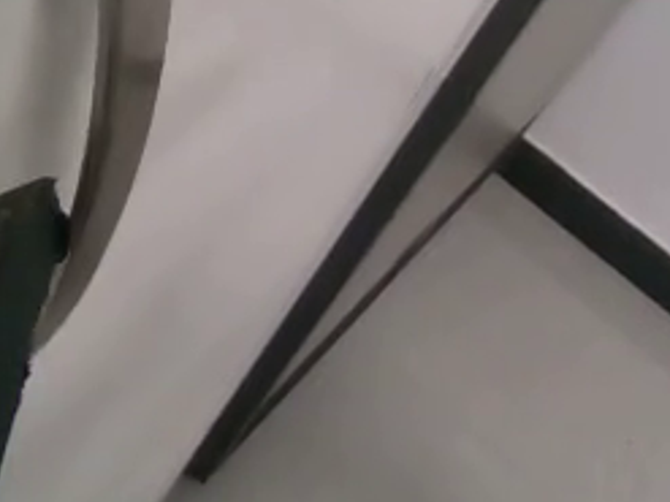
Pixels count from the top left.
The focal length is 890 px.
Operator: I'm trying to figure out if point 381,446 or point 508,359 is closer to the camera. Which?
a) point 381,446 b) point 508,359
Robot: a
